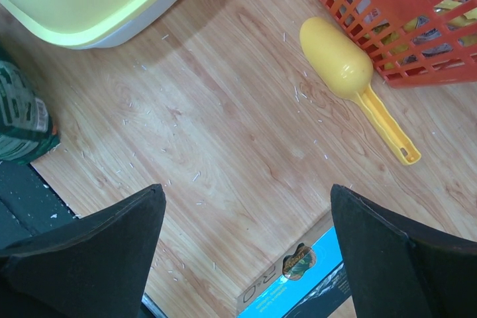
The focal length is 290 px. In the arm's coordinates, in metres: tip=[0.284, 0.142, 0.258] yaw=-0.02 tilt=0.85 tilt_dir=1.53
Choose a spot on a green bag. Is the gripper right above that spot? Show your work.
Green bag: pixel (14, 132)
Spot straight below the gripper: (243, 166)
Offset right in the image ≈ -0.266 m
Offset up in the image ≈ 0.046 m
Image right, in the arm's axes = (cos(yaw), sin(yaw)) = (cos(-0.02), sin(-0.02)) = (1.000, -0.020)
Image up, in the arm's axes = (-sin(yaw), cos(yaw)) = (0.020, 1.000)
Move = offset right · image right + offset up · image up = -0.266 · (1.000, -0.020) + 0.046 · (0.020, 1.000) = (-0.265, 0.051) m
Goal = tip + move = (0.284, 0.142) + (-0.265, 0.051) = (0.019, 0.193) m
Length of the move = √((-0.265)² + 0.051²) = 0.270 m
Lined up (within 0.02 m)? 0.270 ≥ 0.02, so no
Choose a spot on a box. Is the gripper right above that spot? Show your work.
Box: pixel (301, 289)
Spot straight below the gripper: (243, 166)
Offset right in the image ≈ 0.071 m
Offset up in the image ≈ -0.152 m
Image right, in the arm's axes = (cos(yaw), sin(yaw)) = (cos(-0.02), sin(-0.02)) = (1.000, -0.020)
Image up, in the arm's axes = (-sin(yaw), cos(yaw)) = (0.020, 1.000)
Move = offset right · image right + offset up · image up = 0.071 · (1.000, -0.020) + (-0.152) · (0.020, 1.000) = (0.068, -0.153) m
Goal = tip + move = (0.284, 0.142) + (0.068, -0.153) = (0.352, -0.011) m
Length of the move = √(0.068² + (-0.153)²) = 0.167 m
Lined up (within 0.02 m)? 0.167 ≥ 0.02, so no
